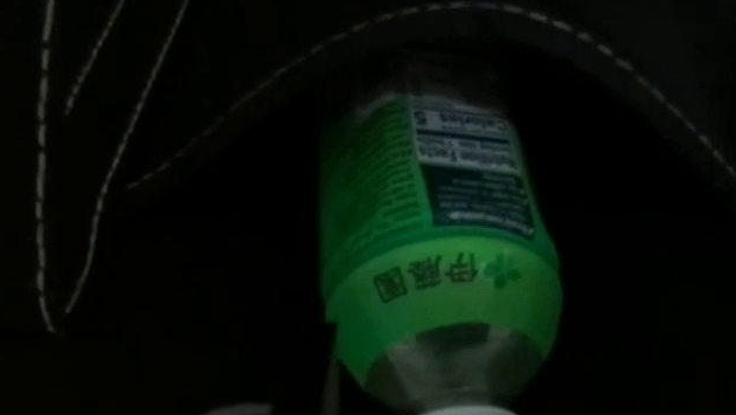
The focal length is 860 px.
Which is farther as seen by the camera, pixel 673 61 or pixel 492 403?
pixel 673 61

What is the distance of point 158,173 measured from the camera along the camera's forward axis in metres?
0.23

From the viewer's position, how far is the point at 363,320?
0.21 metres

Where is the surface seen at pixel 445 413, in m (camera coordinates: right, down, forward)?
(0.018, 0.047, 0.194)

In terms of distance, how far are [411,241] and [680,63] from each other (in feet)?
0.29

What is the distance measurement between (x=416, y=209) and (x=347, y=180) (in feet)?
0.09

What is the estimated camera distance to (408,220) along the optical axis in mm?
210

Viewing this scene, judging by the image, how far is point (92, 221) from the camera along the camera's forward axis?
0.744ft

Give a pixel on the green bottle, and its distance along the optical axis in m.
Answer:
(444, 223), 0.207 m

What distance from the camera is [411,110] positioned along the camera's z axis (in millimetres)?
235

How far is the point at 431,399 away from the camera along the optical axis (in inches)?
7.83

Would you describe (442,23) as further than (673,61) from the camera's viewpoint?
No

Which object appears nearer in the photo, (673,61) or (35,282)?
(35,282)

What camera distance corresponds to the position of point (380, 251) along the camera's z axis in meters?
0.21

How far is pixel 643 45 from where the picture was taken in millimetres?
216

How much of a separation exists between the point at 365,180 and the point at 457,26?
51 millimetres

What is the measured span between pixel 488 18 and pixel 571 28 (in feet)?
0.06

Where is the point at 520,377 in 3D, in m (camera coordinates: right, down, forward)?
(0.037, 0.041, 0.202)
